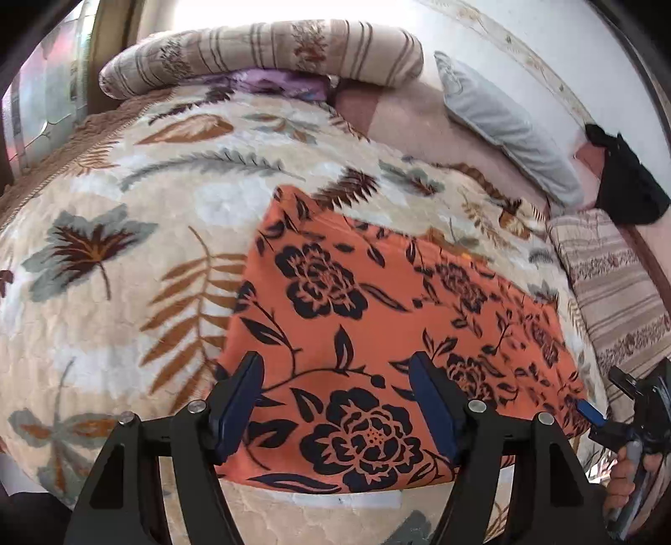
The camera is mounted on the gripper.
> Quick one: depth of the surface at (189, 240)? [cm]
approx. 20.1 centimetres
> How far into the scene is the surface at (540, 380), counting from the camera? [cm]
approx. 22.6 centimetres
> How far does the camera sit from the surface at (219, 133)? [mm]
approx. 327 millimetres
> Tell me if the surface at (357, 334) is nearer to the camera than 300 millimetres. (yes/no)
yes
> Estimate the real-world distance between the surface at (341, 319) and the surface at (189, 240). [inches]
approx. 5.9 inches
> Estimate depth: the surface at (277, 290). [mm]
approx. 181 millimetres
